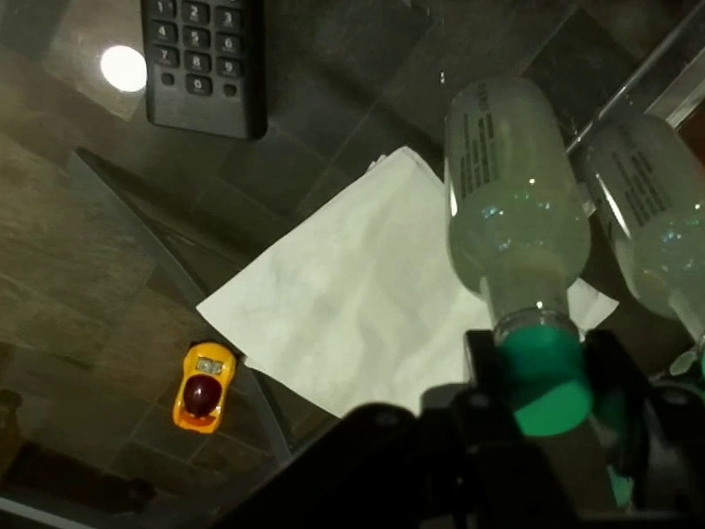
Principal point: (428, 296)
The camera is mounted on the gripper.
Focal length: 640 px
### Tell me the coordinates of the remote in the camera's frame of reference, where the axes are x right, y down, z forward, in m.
(-0.088, -0.110, 0.248)

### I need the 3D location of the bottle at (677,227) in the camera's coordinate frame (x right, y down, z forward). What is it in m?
(0.088, -0.025, 0.226)

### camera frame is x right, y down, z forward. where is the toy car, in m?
(-0.128, 0.037, 0.375)

